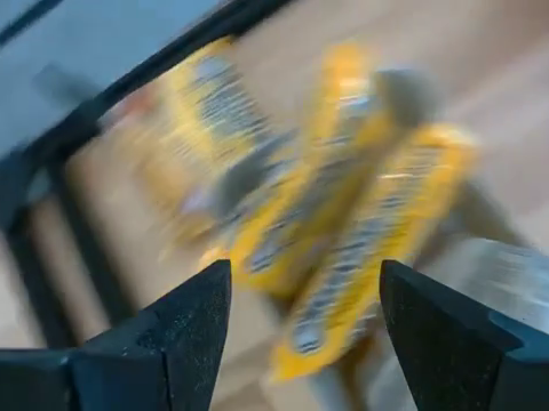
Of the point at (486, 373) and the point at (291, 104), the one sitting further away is the point at (291, 104).
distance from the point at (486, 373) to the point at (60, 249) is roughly 309 millimeters
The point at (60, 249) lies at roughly 291 millimeters from the camera.
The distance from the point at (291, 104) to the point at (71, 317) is 238 millimeters.
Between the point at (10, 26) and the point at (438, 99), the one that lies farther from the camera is the point at (10, 26).
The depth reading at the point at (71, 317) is 281 millimeters.
